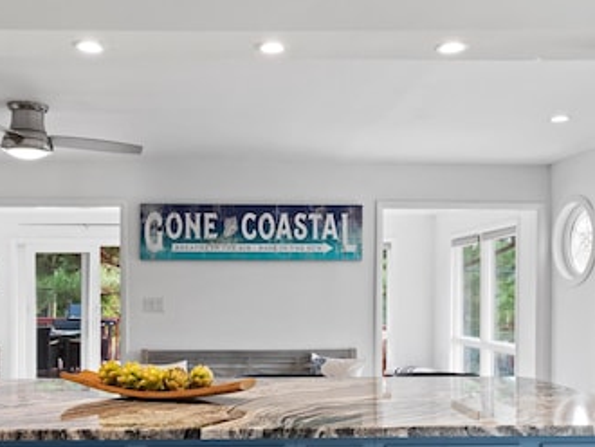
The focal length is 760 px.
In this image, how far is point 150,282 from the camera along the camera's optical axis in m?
6.07

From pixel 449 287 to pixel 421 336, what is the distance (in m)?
0.83

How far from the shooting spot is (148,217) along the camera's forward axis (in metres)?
6.00

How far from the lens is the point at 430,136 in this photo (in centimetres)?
534

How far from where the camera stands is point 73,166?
5.89 m

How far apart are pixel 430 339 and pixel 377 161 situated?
3806 mm

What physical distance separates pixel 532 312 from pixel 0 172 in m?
4.54

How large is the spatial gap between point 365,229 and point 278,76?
275cm

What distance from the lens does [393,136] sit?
209 inches

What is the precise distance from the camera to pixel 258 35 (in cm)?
256

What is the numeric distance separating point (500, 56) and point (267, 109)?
181cm

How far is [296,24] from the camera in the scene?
255 cm

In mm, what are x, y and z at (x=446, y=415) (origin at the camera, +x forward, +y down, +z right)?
(2459, 609, 464)

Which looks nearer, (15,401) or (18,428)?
(18,428)

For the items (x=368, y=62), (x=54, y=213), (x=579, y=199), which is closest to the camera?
(x=368, y=62)

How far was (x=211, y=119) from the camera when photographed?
4.71m

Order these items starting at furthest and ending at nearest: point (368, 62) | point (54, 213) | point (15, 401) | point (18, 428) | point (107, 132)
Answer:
point (54, 213)
point (107, 132)
point (368, 62)
point (15, 401)
point (18, 428)

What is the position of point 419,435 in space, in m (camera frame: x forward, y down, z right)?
(2.26, 0.62, 0.35)

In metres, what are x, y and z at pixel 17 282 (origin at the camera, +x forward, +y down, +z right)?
(8.10, 0.65, -3.11)

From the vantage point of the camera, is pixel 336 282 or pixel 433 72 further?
pixel 336 282

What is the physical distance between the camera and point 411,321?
9426 millimetres

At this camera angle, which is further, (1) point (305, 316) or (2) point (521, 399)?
(1) point (305, 316)

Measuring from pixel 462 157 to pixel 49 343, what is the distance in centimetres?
491
